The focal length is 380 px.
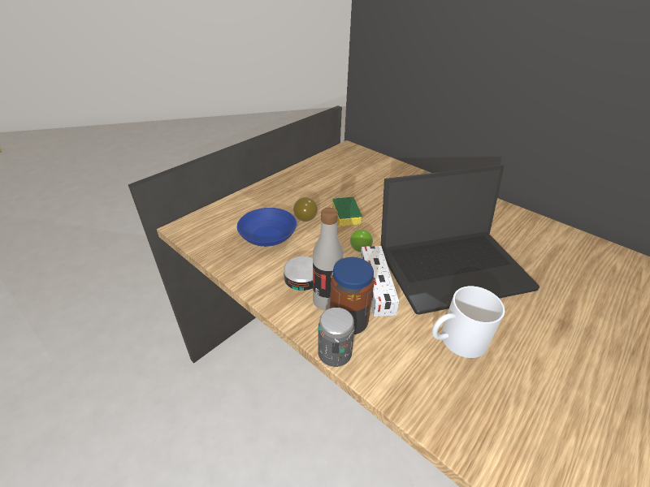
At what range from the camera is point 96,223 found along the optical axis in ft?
6.944

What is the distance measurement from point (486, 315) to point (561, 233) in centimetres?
46.6

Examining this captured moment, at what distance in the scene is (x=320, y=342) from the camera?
2.182 feet

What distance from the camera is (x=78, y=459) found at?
46.10 inches

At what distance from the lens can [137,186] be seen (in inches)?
37.79

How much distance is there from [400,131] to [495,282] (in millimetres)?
646

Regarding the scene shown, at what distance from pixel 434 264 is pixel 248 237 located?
466mm

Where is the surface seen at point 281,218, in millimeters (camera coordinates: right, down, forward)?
(-117, -67, 1013)

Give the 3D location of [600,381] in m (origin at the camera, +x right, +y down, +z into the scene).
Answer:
(0.496, 0.249, 0.677)

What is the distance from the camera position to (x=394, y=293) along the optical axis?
2.540ft

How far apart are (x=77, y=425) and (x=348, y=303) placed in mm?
1149

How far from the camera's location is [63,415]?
127.8 centimetres

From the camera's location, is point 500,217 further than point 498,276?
Yes

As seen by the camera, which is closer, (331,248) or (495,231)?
(331,248)

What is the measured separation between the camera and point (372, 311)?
0.791 m

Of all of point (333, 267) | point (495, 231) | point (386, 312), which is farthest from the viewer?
point (495, 231)

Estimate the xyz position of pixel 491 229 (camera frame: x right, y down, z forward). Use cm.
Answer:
(45.4, -3.9, 102.8)

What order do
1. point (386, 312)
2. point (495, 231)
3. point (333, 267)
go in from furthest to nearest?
point (495, 231), point (386, 312), point (333, 267)

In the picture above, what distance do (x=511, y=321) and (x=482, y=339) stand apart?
0.493 feet

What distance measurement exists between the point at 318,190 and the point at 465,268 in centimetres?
50.3

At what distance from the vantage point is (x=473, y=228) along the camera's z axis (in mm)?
970

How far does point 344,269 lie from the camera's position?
2.243 ft

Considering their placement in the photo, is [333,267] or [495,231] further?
[495,231]
